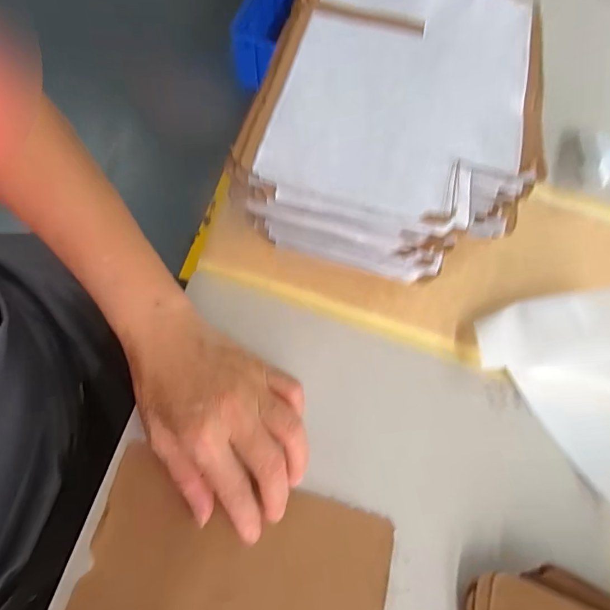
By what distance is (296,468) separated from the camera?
0.910 ft

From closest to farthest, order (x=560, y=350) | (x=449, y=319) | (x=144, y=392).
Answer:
(x=144, y=392) < (x=560, y=350) < (x=449, y=319)

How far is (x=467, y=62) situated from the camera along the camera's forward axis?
0.31m

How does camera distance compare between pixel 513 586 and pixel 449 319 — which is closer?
pixel 513 586

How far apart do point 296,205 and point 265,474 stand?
0.17m

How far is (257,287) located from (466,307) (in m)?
0.17

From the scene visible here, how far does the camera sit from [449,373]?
1.117 ft

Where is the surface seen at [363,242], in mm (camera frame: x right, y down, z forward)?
(43, -47, 303)

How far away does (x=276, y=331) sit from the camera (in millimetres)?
339

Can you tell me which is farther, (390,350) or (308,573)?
(390,350)

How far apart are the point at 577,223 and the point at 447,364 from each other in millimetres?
180

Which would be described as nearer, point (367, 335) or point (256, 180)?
point (256, 180)

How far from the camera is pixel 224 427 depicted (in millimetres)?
262

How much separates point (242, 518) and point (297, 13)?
0.38 m

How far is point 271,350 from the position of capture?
1.111 ft

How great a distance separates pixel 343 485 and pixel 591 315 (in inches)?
8.53

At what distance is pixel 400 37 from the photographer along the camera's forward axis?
0.31m

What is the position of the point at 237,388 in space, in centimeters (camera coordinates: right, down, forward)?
(-4.4, 5.2, 27.5)

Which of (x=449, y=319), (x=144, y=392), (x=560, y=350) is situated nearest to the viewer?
(x=144, y=392)

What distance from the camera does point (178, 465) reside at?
0.28m

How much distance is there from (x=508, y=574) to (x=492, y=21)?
406 mm

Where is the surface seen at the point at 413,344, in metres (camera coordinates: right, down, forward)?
(0.086, 0.029, 0.344)

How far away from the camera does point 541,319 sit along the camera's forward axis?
320 millimetres
